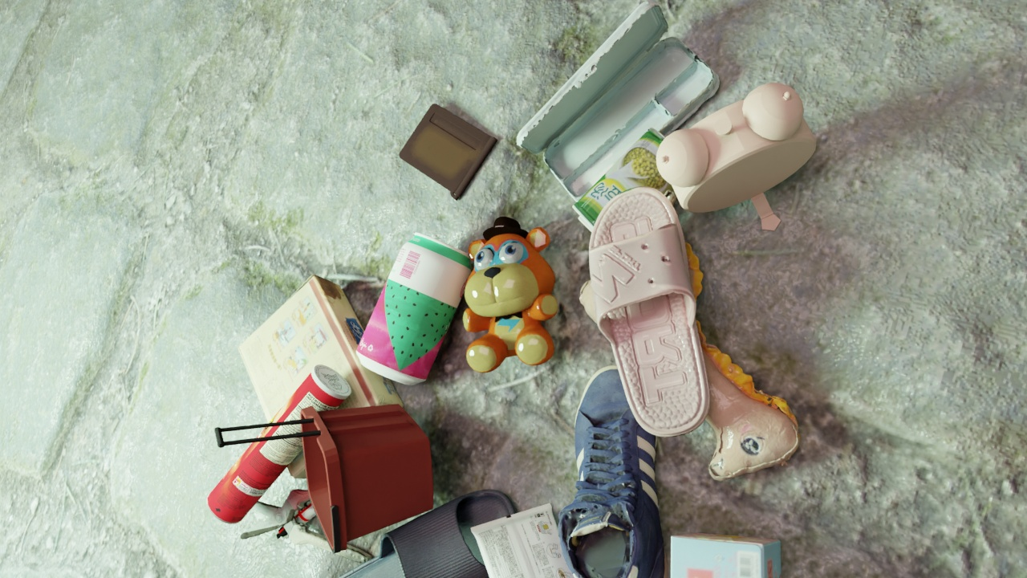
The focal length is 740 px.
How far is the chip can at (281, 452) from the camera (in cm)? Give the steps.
Edges: (338, 373), (216, 516)
Real size parallel to the image plane ≈ 22.1 cm
Size in pixels = √((338 − 216)² + (516 − 373)²) = 188 px
Depth = focal length × real size / size in pixels = 740 × 22.1 / 188 = 87.0 cm
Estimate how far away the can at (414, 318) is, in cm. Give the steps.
Edges: (444, 243), (386, 378)
Real size parallel to the image plane ≈ 17.3 cm
Size in pixels = √((444 − 386)² + (378 − 243)²) = 147 px
Depth = focal length × real size / size in pixels = 740 × 17.3 / 147 = 87.1 cm
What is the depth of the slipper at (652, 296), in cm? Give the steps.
Edges: (619, 193), (665, 436)
Real size parallel to the image plane ≈ 22.8 cm
Size in pixels = √((665 − 619)² + (436 − 193)²) = 247 px
Depth = focal length × real size / size in pixels = 740 × 22.8 / 247 = 68.3 cm
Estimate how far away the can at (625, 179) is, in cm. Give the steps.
Edges: (579, 220), (662, 137)
Real size parallel to the image plane ≈ 12.5 cm
Size in pixels = √((662 − 579)² + (220 − 137)²) = 117 px
Depth = focal length × real size / size in pixels = 740 × 12.5 / 117 = 79.1 cm
